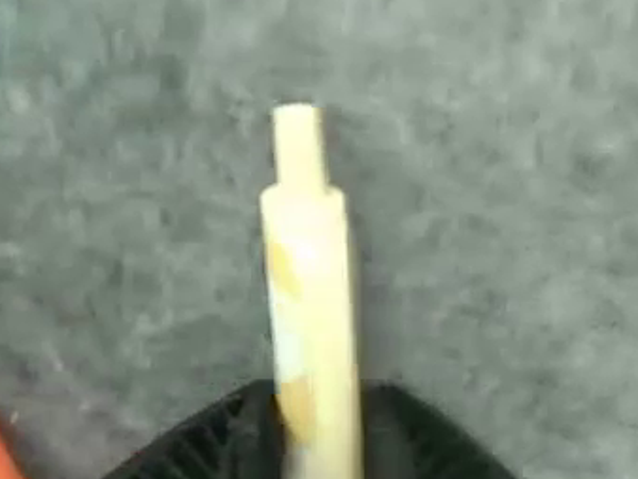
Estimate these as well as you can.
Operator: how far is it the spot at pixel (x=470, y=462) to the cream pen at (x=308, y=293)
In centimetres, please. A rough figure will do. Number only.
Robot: 3
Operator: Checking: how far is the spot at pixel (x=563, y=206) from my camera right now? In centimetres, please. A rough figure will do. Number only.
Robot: 11
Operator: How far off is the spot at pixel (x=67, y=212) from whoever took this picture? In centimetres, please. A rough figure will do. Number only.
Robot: 11
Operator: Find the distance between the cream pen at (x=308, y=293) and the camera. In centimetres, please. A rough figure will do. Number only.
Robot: 11
